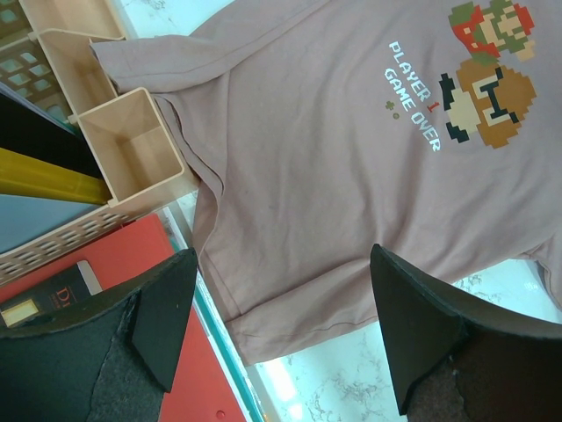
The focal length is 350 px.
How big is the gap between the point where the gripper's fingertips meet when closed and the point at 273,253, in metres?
0.23

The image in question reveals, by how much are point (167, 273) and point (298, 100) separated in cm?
32.1

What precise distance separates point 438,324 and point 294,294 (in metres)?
0.30

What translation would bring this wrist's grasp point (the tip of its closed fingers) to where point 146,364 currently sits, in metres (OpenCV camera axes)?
(-0.037, 0.024, -0.054)

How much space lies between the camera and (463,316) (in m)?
0.07

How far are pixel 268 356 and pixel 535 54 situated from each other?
0.47m

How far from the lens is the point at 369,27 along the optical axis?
40.1 centimetres

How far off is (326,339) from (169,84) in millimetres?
313

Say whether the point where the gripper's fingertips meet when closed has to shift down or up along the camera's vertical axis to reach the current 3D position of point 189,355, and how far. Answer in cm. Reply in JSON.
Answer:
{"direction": "down", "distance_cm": 11.8}

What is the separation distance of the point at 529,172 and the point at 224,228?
0.36 meters

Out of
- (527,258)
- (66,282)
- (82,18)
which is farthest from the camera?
(527,258)

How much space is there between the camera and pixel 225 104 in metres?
0.39

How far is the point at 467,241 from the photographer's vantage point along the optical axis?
1.281ft

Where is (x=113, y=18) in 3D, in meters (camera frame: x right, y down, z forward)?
(-0.174, -0.195, 0.343)

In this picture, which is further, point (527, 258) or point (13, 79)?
point (527, 258)

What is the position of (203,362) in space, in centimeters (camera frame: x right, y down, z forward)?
(-7.8, 14.3, 32.5)

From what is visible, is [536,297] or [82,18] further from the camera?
[536,297]

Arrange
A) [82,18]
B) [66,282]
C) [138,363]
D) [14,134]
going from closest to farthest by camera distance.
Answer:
[138,363] < [14,134] < [66,282] < [82,18]

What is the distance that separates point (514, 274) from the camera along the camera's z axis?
1.295ft

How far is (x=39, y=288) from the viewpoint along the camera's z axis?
326 millimetres

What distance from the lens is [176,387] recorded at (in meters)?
0.33

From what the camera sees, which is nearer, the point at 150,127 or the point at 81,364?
the point at 81,364

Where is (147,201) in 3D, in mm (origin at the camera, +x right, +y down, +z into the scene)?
(-130, -10, 322)

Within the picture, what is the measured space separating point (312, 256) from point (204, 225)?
12.3cm

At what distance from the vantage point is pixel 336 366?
14.83 inches

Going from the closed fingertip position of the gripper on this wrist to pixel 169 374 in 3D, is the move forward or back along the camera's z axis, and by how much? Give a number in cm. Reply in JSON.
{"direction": "back", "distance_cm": 3.5}

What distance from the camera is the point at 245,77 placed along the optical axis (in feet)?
1.28
